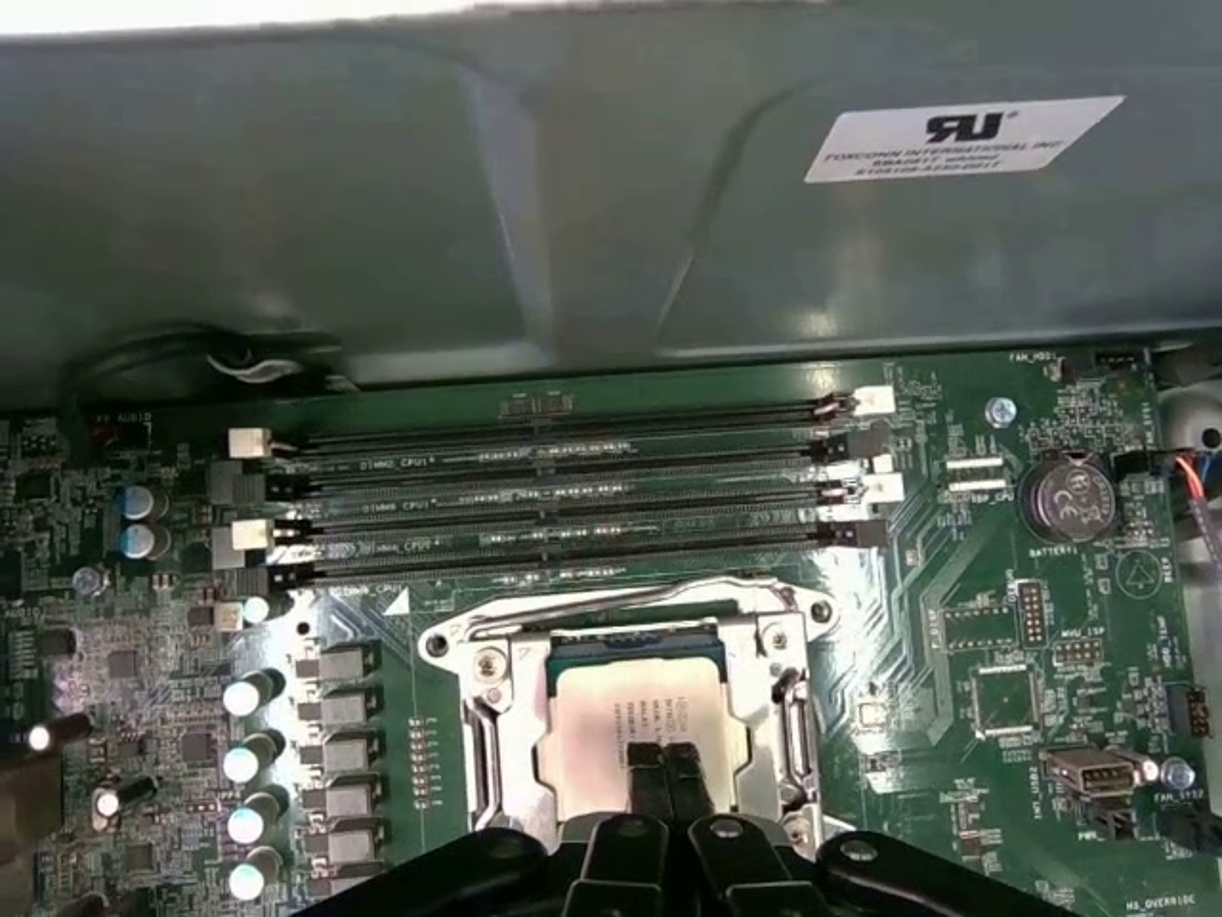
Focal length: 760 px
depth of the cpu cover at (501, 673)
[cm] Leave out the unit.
17.7
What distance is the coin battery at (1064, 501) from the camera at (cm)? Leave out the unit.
18.7
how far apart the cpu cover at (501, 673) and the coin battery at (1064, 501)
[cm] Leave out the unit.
14.4
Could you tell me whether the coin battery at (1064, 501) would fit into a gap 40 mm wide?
Yes.
